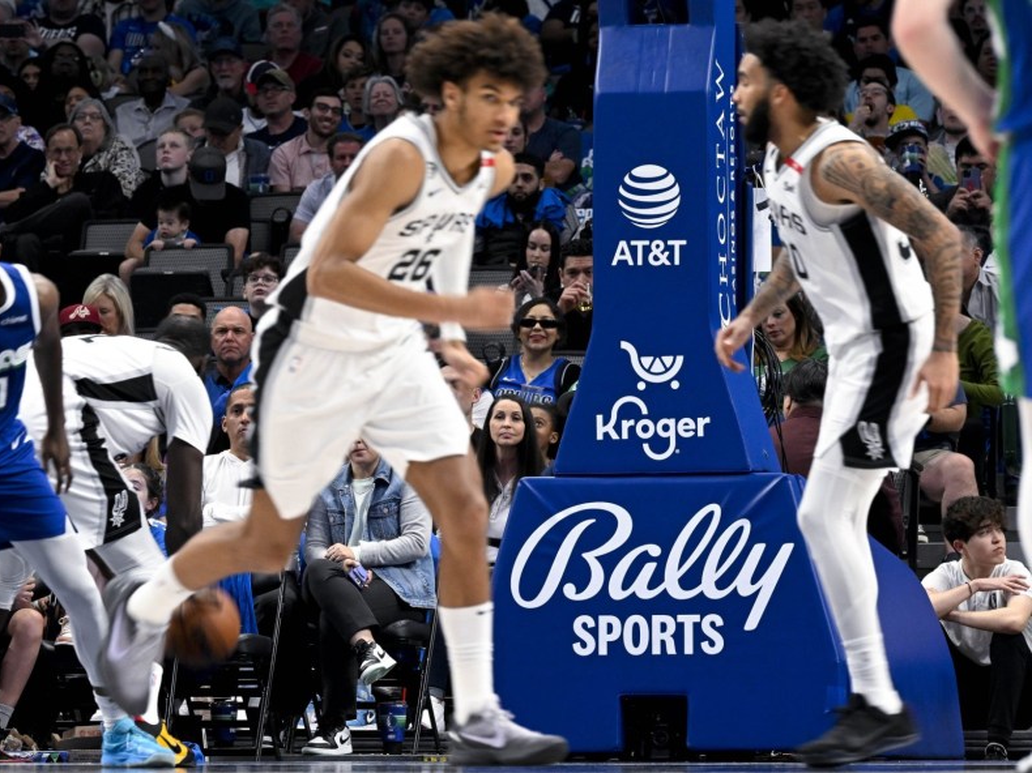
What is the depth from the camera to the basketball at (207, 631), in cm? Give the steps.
Edges: (204, 589), (203, 666)
Real span across the view ~ 22.1 cm
Span in pixels = sqrt((204 - 203)**2 + (666 - 589)**2) = 77 px
Focal length ~ 4040 px
Depth = focal length * real span / span in pixels = 4040 * 22.1 / 77 = 1159.5 cm
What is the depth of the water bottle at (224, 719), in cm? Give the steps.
Edges: (224, 698), (224, 746)
Real span across the view ~ 21.0 cm
Span in pixels = 746 - 698 = 48 px
Depth = focal length * real span / span in pixels = 4040 * 21.0 / 48 = 1767.5 cm
